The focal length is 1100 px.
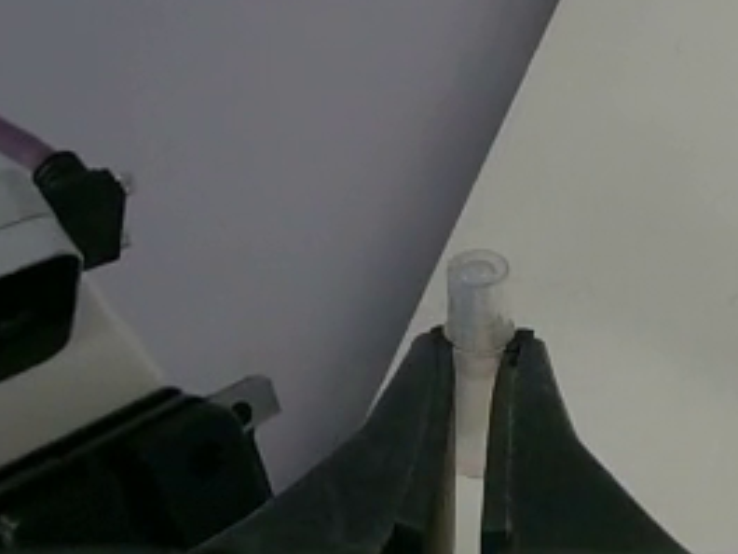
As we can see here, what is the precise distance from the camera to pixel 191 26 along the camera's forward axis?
768 mm

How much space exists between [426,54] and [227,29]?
15.5cm

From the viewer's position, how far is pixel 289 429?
857 millimetres

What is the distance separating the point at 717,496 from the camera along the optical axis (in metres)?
0.540

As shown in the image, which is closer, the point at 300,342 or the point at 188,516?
the point at 188,516

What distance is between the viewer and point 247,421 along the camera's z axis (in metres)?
0.253

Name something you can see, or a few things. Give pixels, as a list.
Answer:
- small clear cap (482,292)

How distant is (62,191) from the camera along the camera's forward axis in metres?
0.223

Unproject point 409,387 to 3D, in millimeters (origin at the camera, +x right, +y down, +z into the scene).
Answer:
(5, 12, 122)

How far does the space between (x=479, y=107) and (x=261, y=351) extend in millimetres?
254

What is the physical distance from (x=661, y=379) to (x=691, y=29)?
0.774 feet

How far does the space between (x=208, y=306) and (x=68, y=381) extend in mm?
572

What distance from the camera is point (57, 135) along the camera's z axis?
74.7cm

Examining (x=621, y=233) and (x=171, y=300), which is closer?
(x=621, y=233)

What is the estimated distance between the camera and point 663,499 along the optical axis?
56.8 centimetres

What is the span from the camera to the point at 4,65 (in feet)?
2.385

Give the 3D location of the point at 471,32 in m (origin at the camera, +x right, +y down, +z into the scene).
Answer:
(0.080, -0.192, 0.854)

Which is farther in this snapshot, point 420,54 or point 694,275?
point 420,54
